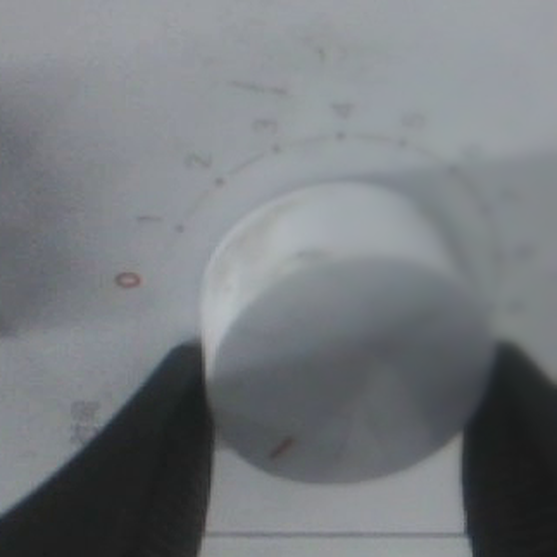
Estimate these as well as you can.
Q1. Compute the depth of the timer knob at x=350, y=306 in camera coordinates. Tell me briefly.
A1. I'd say 102 mm.

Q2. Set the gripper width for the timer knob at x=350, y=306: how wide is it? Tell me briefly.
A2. Roughly 35 mm.

